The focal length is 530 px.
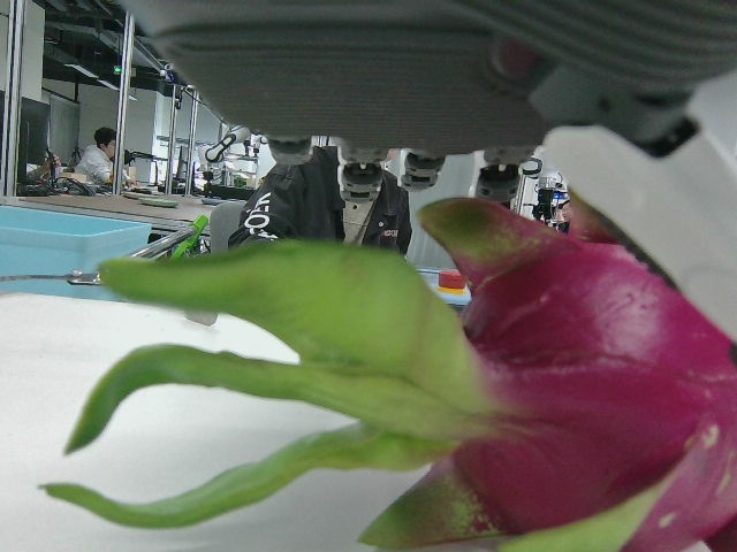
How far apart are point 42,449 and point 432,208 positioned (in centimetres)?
16.4

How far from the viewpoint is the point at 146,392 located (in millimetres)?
250

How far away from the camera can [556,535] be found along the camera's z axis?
0.120 meters

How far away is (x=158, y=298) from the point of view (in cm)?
8.0

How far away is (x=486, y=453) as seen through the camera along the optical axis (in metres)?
0.135

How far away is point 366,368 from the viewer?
0.349 ft

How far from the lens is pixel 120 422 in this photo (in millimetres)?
219

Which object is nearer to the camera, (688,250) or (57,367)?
(688,250)

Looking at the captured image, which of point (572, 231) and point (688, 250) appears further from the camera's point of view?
point (572, 231)

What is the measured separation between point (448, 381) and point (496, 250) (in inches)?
1.81

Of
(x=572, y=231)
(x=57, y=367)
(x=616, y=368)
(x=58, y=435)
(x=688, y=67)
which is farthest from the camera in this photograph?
(x=57, y=367)

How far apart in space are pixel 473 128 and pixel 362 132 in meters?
0.020

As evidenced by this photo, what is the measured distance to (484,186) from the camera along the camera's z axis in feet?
0.536

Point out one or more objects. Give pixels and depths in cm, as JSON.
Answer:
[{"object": "dragon fruit", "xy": [576, 392], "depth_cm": 12.4}]

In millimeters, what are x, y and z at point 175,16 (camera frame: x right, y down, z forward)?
(-27, -36, 74)

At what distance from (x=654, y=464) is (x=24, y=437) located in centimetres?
20.8

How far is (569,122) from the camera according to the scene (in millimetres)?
79

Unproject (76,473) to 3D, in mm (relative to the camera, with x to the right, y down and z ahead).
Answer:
(-99, 67, 179)
